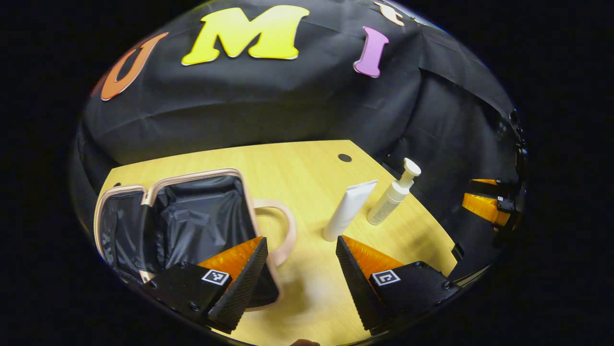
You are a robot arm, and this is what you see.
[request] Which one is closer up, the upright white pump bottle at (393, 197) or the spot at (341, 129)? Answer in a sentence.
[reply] Depth-wise, of the upright white pump bottle at (393, 197) and the spot at (341, 129), the nearer is the upright white pump bottle at (393, 197).
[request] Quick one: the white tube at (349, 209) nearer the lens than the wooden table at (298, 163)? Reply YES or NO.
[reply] YES.
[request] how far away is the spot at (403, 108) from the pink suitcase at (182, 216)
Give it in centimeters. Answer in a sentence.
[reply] distance from the pink suitcase at (182, 216) to the spot at (403, 108) is roughly 93.9cm
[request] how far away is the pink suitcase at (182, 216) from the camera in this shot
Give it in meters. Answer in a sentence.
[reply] The distance between the lens and the pink suitcase at (182, 216) is 0.228m.
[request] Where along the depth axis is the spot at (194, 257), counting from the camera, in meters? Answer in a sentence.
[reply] The distance between the lens and the spot at (194, 257) is 0.175m.
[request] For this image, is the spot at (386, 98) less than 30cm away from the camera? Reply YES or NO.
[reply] NO.
